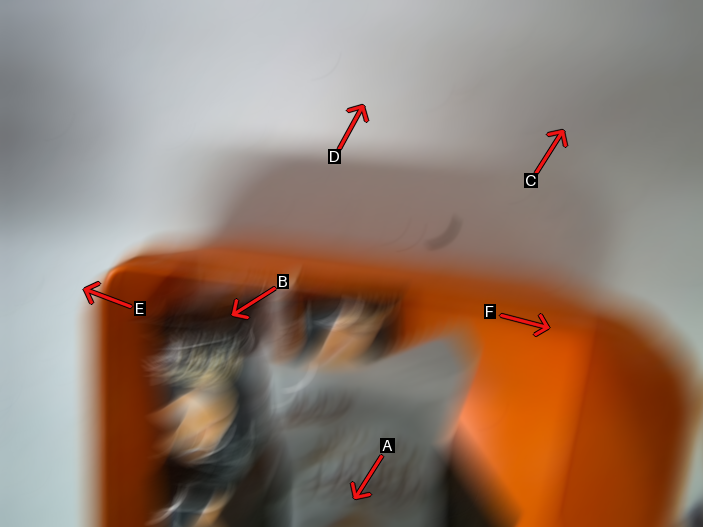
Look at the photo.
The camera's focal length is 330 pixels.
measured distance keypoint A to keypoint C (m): 0.15
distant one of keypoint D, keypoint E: keypoint E
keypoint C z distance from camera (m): 0.13
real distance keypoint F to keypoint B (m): 0.13
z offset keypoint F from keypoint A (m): 0.08
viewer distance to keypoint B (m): 0.13
